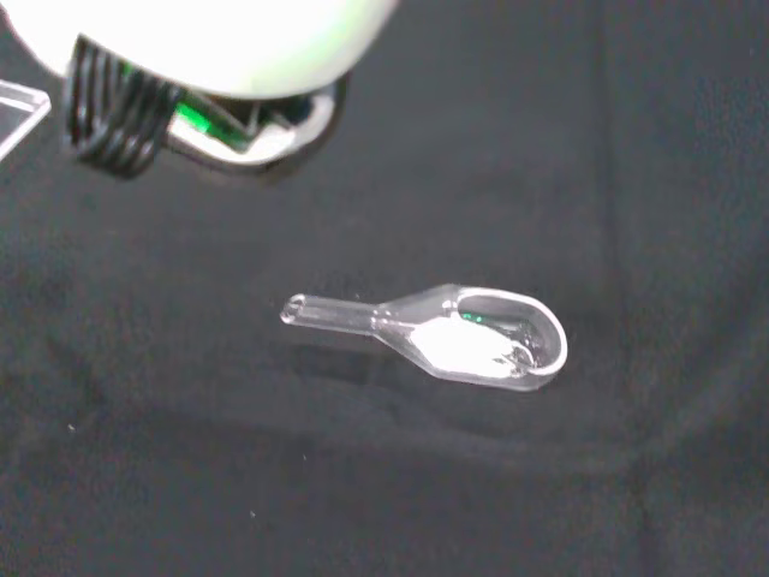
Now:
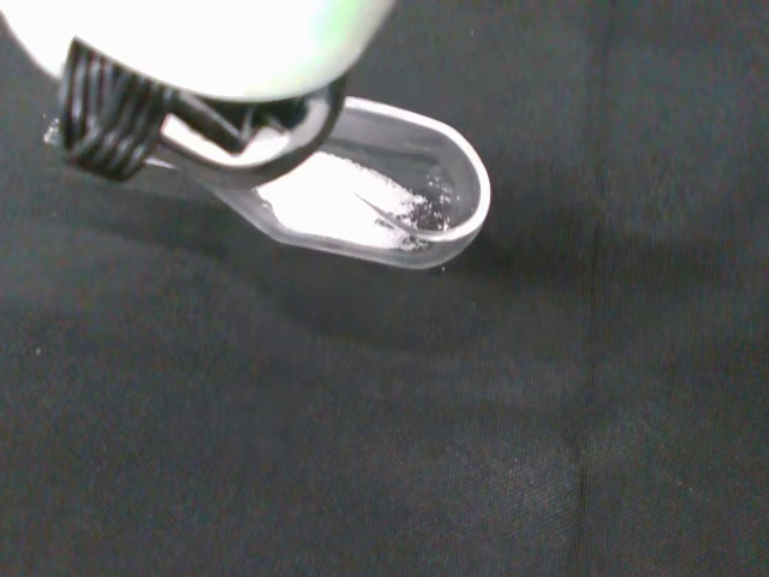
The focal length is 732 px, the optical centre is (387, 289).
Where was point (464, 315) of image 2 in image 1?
[558, 418]
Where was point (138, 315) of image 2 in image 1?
[357, 431]
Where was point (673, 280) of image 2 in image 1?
[680, 387]
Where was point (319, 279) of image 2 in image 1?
[463, 400]
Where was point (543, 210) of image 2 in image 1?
[593, 346]
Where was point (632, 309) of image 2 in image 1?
[659, 407]
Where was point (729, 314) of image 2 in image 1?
[717, 407]
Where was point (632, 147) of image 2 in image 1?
[640, 300]
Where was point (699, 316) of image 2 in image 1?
[699, 409]
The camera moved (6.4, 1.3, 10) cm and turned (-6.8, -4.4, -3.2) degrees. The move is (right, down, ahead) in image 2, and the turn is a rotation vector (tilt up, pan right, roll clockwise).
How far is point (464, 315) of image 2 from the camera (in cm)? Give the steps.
In image 1: (558, 418)
Lens distortion: small
With the camera's turn undone = (558, 418) rotated by (6.8, 4.4, 3.2) degrees = (610, 343)
Shift in x = 610 - 464 = 146 px
Pixels from centre = 610 - 387 = 223 px
Depth = (focal length * move right - pixels from centre * move ahead) / shift = (732 * 6.4 - 223 * 10) / 146 = (4684.8 - 2230) / 146 = 2454.8 / 146 = 16.8 cm
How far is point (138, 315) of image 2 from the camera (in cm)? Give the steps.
In image 1: (357, 431)
Lens distortion: small
With the camera's turn undone = (357, 431) rotated by (6.8, 4.4, 3.2) degrees = (408, 342)
Shift in x = 408 - 138 = 270 px
Pixels from centre = 408 - 387 = 21 px
Depth = (focal length * move right - pixels from centre * move ahead) / shift = (732 * 6.4 - 21 * 10) / 270 = (4684.8 - 210) / 270 = 4474.8 / 270 = 16.6 cm
